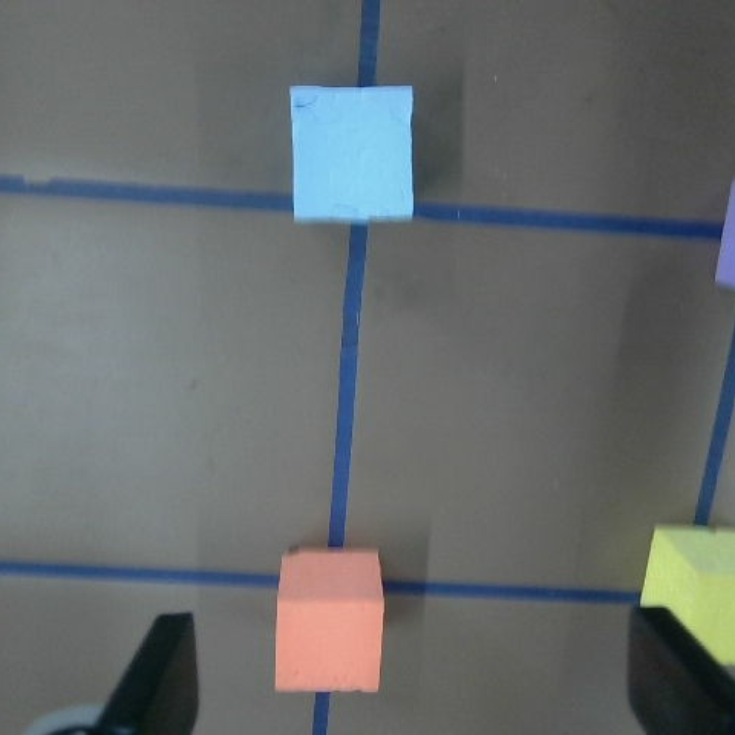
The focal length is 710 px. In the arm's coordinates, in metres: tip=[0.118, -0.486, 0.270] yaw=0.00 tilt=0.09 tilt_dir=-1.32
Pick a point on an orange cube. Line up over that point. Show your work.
Orange cube: at (329, 593)
Where the gripper would land: (365, 373)
Gap right in the image ≈ -0.025 m
Gap up in the image ≈ -0.119 m
Image right, in the arm's axes = (cos(yaw), sin(yaw)) = (cos(0.00), sin(0.00)) = (1.000, 0.000)
Image up, in the arm's axes = (-sin(yaw), cos(yaw)) = (0.000, 1.000)
Move = gap right × image right + gap up × image up = -0.025 × (1.000, 0.000) + (-0.119) × (0.000, 1.000) = (-0.025, -0.119) m
Goal = tip + move = (0.118, -0.486) + (-0.025, -0.119) = (0.093, -0.605) m
Distance to move = √((-0.025)² + (-0.119)²) = 0.122 m
Lined up to begin with (within 0.02 m)? 0.122 ≥ 0.02, so no
